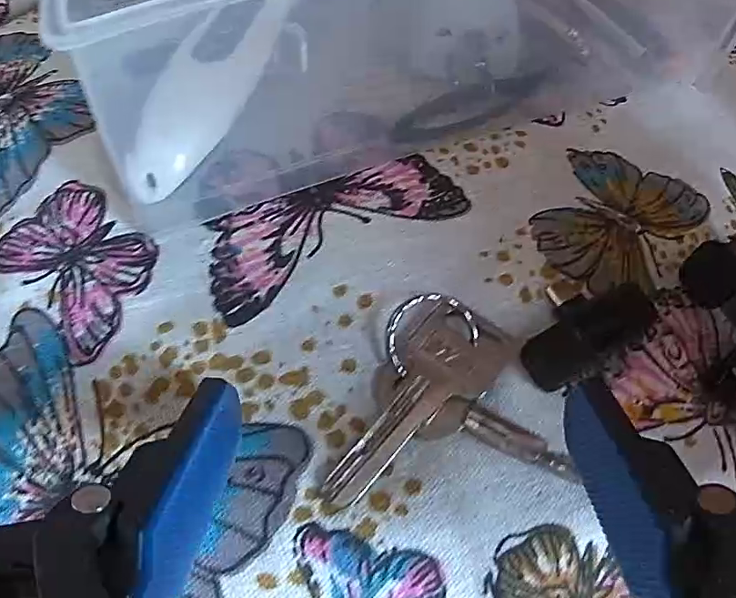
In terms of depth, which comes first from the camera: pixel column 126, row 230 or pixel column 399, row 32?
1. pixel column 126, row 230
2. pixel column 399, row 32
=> 2
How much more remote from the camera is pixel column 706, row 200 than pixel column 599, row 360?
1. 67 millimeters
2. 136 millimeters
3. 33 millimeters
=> 3
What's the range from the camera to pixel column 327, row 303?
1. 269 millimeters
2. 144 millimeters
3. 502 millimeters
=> 2
